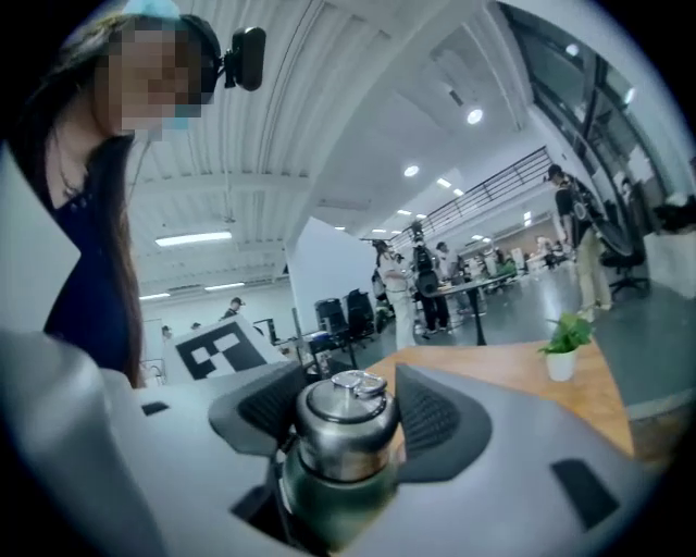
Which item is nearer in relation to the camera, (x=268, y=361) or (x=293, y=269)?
(x=268, y=361)

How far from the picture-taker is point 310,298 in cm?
319.6

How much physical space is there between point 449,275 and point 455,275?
0.374 feet

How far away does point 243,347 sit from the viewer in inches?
4.25

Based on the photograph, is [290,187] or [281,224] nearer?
[290,187]

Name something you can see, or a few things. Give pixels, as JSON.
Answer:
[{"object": "lid", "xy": [346, 419]}]

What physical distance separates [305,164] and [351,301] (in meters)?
2.60

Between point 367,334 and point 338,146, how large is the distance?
129.55 inches

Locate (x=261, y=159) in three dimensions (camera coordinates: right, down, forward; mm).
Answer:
(-977, -1353, 1456)

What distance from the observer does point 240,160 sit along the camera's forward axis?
1.36m

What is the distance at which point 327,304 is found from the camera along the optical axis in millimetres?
3213

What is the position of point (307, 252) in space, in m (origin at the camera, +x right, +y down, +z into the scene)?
(-0.885, -0.585, 3.366)

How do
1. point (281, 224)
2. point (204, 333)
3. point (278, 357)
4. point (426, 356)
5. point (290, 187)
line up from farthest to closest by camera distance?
point (281, 224) → point (290, 187) → point (426, 356) → point (278, 357) → point (204, 333)

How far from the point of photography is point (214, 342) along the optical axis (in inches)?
3.75

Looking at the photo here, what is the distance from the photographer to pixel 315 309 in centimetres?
309.0

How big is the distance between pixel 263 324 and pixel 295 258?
4.720 feet

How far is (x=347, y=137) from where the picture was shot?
4.264ft

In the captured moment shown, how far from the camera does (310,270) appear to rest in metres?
3.32
